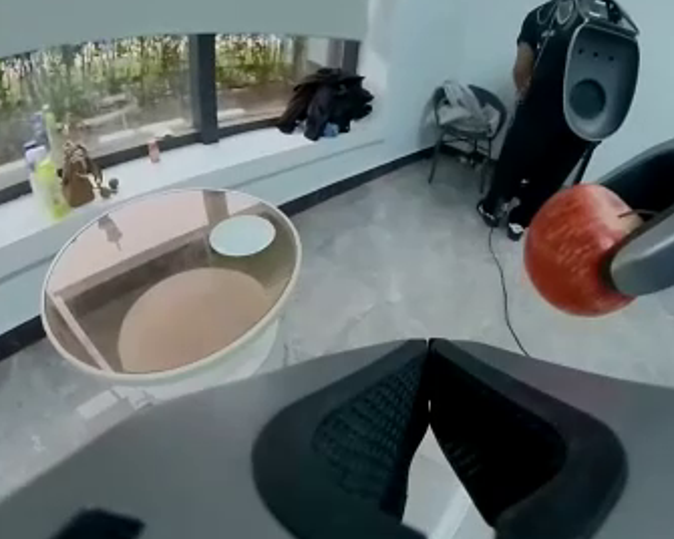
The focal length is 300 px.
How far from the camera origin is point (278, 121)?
1672 millimetres

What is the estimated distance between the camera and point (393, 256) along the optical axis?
61.76 inches

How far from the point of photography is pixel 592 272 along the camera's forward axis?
0.368 ft

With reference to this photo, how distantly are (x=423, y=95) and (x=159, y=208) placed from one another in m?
2.020

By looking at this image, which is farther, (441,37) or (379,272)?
(441,37)

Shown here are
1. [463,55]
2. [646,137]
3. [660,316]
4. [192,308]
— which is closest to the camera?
[192,308]

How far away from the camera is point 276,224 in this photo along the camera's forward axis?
0.865 metres

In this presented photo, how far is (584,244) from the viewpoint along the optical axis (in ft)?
0.372

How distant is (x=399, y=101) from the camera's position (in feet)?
6.210

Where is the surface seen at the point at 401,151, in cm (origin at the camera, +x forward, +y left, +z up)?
(226.0, -48.6, 93.4)

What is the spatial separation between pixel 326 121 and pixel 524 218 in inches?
52.77

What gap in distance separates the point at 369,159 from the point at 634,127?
215.2cm

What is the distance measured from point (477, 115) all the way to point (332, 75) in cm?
119.7

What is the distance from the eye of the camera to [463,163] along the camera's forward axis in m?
2.546

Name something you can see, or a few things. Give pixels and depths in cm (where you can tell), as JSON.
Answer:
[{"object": "plate", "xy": [242, 236], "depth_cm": 82.5}, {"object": "apple", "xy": [580, 252], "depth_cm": 11.5}, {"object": "table", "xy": [59, 292]}]

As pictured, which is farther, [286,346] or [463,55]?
[463,55]

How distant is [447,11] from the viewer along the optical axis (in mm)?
1646

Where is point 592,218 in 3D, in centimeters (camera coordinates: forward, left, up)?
(11.2, -12.3, 2.0)
